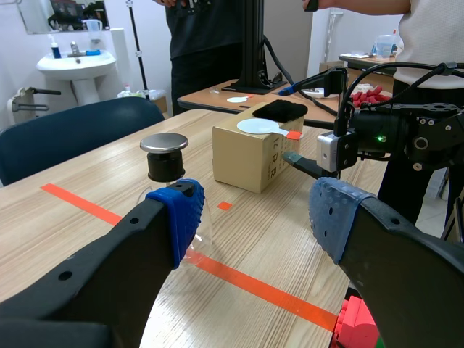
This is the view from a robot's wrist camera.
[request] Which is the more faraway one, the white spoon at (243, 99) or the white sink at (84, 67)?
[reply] white sink
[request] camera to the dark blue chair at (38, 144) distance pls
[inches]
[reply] 24.0
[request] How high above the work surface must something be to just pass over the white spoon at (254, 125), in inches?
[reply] 4.1
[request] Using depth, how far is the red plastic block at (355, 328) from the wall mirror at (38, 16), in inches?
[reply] 110.4
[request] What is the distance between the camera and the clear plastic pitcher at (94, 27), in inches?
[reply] 88.8
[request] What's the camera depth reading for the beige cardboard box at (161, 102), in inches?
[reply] 95.9
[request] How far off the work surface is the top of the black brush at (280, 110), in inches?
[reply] 4.6
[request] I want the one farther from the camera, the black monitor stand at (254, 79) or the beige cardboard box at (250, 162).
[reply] black monitor stand
